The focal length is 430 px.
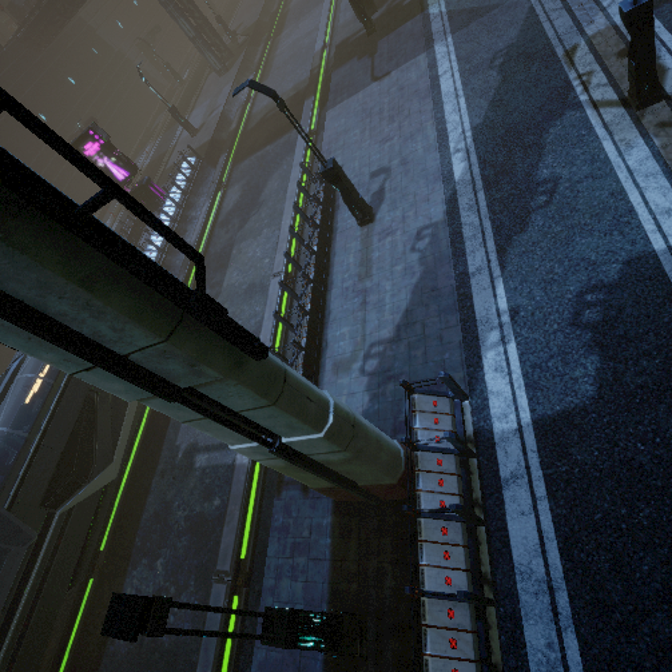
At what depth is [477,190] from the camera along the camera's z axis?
12.3m

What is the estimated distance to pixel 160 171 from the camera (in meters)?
30.8

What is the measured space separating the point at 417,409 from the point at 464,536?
2388 mm

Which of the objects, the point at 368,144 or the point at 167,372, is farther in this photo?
the point at 368,144

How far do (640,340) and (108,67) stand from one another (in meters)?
50.5

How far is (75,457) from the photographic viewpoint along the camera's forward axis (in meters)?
13.3

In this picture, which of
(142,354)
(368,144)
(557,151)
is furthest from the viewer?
(368,144)

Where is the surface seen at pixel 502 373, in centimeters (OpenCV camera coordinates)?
(344, 75, 931)

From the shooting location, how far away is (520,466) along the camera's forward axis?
8.29 metres

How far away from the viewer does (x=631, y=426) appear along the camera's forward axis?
7.72m

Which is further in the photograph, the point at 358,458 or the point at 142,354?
the point at 358,458

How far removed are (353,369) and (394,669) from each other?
613 cm

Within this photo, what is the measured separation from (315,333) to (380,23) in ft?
63.1

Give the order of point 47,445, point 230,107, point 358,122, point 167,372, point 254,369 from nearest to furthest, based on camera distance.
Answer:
point 167,372 < point 254,369 < point 47,445 < point 358,122 < point 230,107

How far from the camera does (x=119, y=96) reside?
40.4 meters

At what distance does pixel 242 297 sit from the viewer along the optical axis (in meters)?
18.1

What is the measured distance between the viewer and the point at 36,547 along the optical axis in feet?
38.7

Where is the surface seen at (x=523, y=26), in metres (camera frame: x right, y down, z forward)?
(6.49, -10.89, 15.01)

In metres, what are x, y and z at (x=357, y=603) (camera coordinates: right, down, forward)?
(0.37, 5.12, 8.60)

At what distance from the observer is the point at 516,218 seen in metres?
11.1

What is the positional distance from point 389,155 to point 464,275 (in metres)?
6.85

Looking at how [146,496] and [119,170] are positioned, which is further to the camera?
[119,170]

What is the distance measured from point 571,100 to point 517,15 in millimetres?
6174
